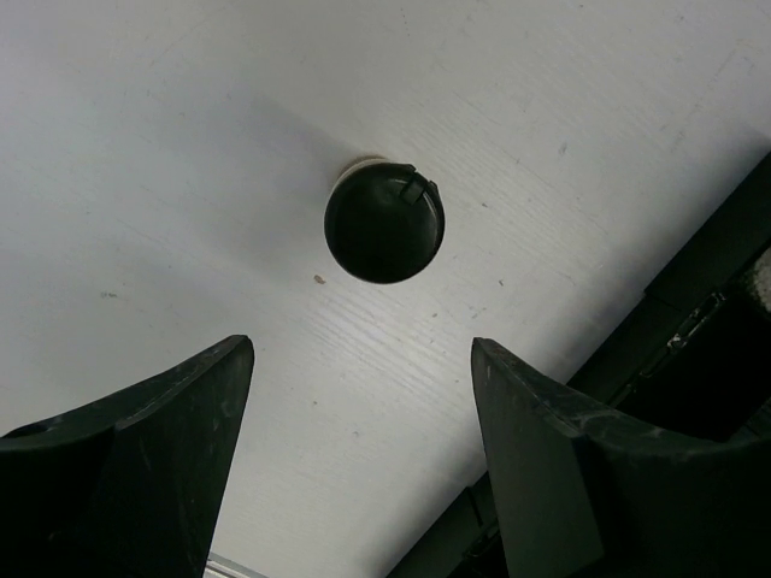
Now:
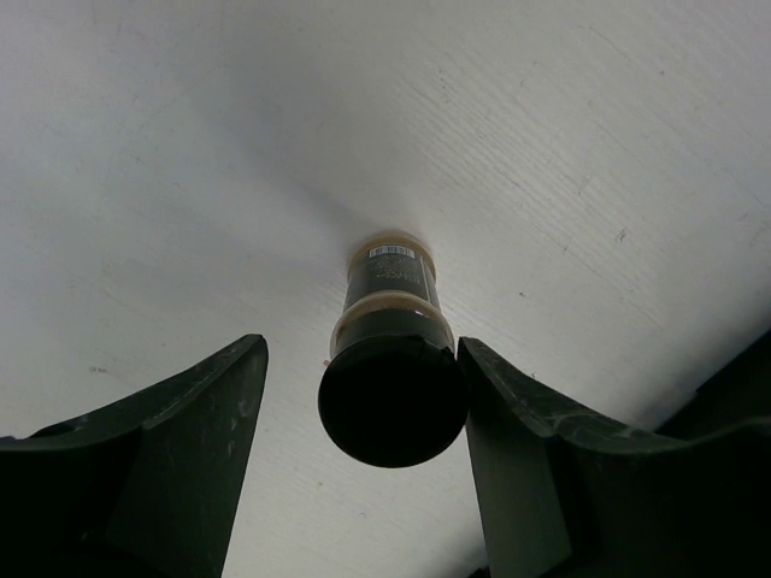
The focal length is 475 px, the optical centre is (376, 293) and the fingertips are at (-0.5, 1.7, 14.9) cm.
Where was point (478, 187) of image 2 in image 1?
[439, 108]
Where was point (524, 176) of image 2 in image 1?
[477, 97]
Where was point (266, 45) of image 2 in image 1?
out of view
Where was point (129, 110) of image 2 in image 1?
[141, 48]
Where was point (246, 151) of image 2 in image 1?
[242, 82]
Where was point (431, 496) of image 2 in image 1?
[419, 411]
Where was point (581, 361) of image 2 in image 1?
[541, 267]
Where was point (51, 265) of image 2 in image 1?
[68, 194]
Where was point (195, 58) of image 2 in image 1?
[199, 2]
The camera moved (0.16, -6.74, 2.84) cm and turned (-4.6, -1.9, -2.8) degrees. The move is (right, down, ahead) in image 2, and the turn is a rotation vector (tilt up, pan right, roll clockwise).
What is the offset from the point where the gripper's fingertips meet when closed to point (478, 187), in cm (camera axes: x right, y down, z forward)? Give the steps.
In image 1: (439, 108)
Lens distortion: small
Without the rotation = (439, 108) rotated by (4.6, 1.9, 2.8) degrees = (468, 65)
Parallax in y = 65 − 187 = -122 px
Pixels from centre = 65 − 293 = -228 px
Depth = (focal length × move down − pixels from centre × move ahead) / parallax = (475 × (-6.74) − (-228) × 2.84) / (-122) = (-3201.5 − (-647.52)) / (-122) = -2553.98 / (-122) = 20.9 cm
Right of the camera = (x − centre x) × depth / focal length = (478 − 376) × 20.9 / 475 = 4.5 cm
Down from the camera = (y − centre y) × depth / focal length = (187 − 293) × 20.9 / 475 = -4.7 cm
From the fingertips = (right, down, depth) − fingertips = (4.5, -4.7, 20.9) − (-0.5, 1.7, 14.9) = (5.0, -6.4, 6.0) cm
Would closing now pinch that exact spot? no
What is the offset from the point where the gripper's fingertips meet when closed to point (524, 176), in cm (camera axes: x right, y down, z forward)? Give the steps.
In image 1: (477, 97)
Lens distortion: small
Without the rotation = (477, 97) rotated by (4.6, 1.9, 2.8) degrees = (509, 55)
Parallax in y = 55 − 176 = -121 px
Pixels from centre = 55 − 293 = -238 px
Depth = (focal length × move down − pixels from centre × move ahead) / parallax = (475 × (-6.74) − (-238) × 2.84) / (-121) = (-3201.5 − (-675.92)) / (-121) = -2525.58 / (-121) = 20.9 cm
Right of the camera = (x − centre x) × depth / focal length = (524 − 376) × 20.9 / 475 = 6.5 cm
Down from the camera = (y − centre y) × depth / focal length = (176 − 293) × 20.9 / 475 = -5.1 cm
From the fingertips = (right, down, depth) − fingertips = (6.5, -5.1, 20.9) − (-0.5, 1.7, 14.9) = (7.0, -6.8, 6.0) cm
Would closing now pinch that exact spot? no
